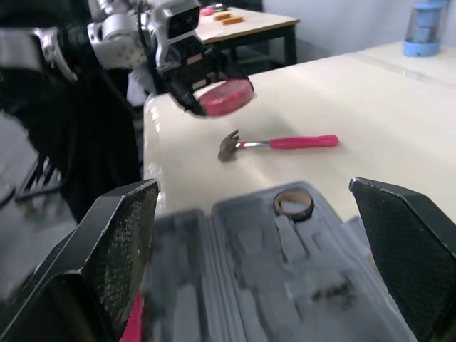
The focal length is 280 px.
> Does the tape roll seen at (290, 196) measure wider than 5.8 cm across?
No
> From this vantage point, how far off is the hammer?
44.3 cm
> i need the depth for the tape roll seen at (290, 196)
31.6 cm
